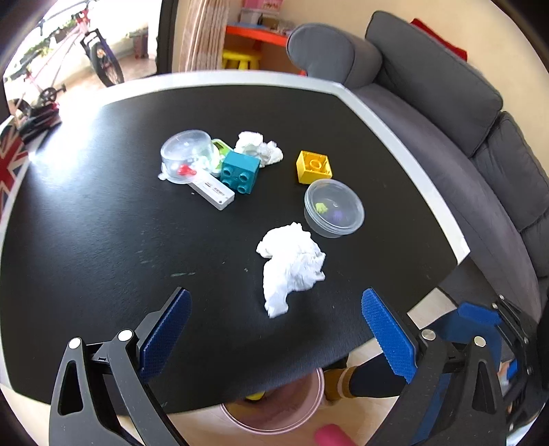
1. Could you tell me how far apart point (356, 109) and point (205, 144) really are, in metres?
about 0.380 metres
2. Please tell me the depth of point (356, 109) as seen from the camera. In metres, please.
about 0.393 metres
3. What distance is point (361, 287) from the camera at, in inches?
about 7.1 inches
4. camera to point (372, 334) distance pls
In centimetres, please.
about 16.0 centimetres
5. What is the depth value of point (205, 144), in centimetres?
about 17.6 centimetres
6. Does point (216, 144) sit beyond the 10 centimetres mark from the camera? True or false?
true
